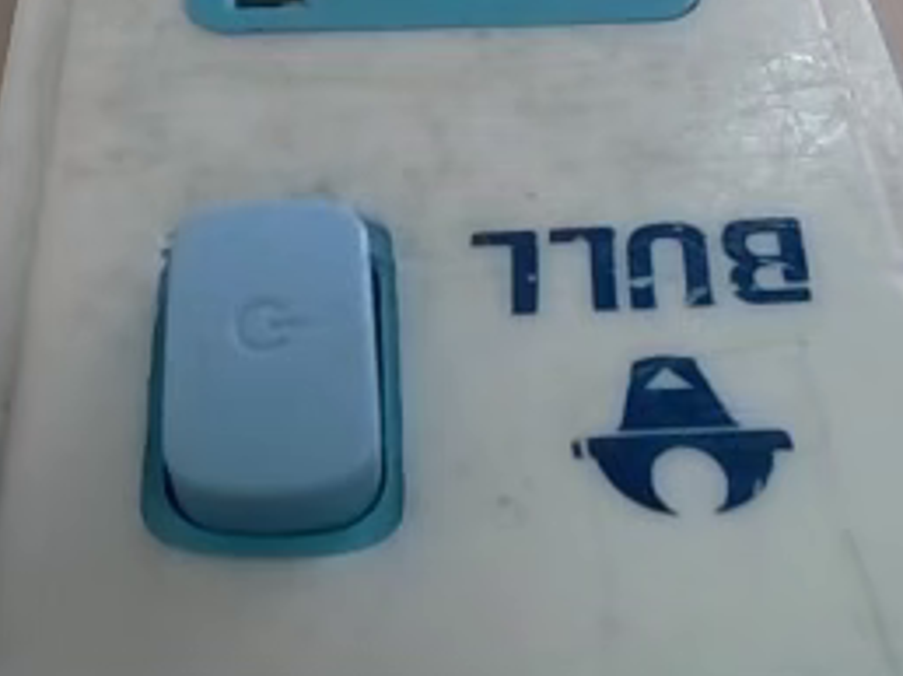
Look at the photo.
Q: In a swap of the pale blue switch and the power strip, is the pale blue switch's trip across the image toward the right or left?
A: right
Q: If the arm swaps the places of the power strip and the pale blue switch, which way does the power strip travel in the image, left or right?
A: left
